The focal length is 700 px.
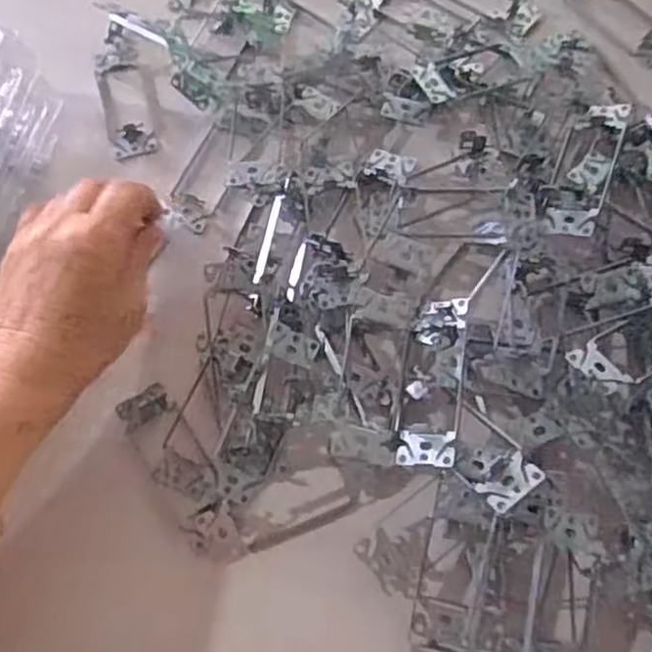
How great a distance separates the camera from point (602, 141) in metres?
0.512

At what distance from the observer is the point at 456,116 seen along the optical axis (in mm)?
532

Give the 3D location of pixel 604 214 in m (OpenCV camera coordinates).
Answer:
(0.188, -0.076, 0.492)

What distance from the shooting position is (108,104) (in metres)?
0.536

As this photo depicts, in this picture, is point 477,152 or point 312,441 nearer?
point 312,441

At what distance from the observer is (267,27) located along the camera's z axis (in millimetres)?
562

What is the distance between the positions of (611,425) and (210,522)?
9.72 inches

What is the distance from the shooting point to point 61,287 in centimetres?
36.8

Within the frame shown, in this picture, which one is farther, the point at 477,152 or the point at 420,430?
the point at 477,152

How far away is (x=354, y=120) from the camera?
0.528m

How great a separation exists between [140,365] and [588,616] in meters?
0.298

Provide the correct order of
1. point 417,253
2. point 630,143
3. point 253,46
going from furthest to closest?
point 253,46 → point 630,143 → point 417,253

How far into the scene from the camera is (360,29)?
0.567 meters

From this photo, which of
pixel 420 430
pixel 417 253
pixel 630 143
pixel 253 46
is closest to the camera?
pixel 420 430

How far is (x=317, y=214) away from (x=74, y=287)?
19.3cm

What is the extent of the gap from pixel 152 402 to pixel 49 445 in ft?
0.224

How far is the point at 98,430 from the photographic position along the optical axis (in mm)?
435

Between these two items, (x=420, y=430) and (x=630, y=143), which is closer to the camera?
(x=420, y=430)

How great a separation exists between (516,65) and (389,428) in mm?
297

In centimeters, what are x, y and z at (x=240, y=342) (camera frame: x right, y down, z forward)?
(-5.4, 1.1, 44.3)

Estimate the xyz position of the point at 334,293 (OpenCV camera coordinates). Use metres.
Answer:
(0.005, -0.021, 0.454)

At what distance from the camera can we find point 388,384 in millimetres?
442

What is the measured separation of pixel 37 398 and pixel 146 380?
9.5cm
